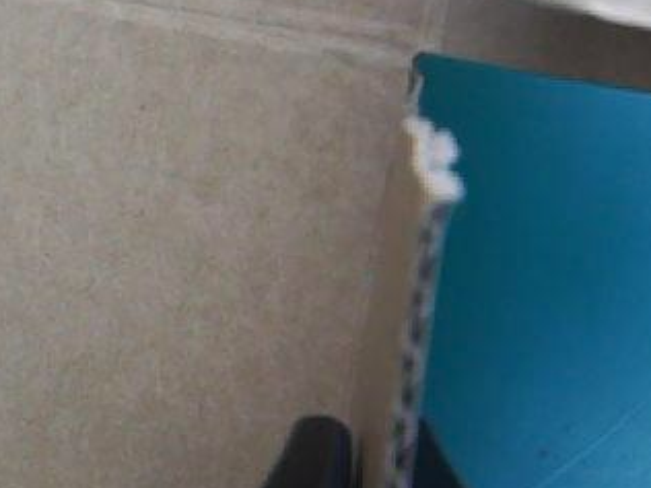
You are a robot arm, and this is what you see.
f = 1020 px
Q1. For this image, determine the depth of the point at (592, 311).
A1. Roughly 27.1 cm.

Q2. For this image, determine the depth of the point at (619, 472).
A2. Roughly 26.2 cm.

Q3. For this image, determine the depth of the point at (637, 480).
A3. Roughly 26.1 cm.

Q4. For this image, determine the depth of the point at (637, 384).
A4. Roughly 26.6 cm.

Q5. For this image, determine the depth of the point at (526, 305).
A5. Roughly 27.4 cm.

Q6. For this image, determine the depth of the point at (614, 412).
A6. Roughly 26.5 cm.

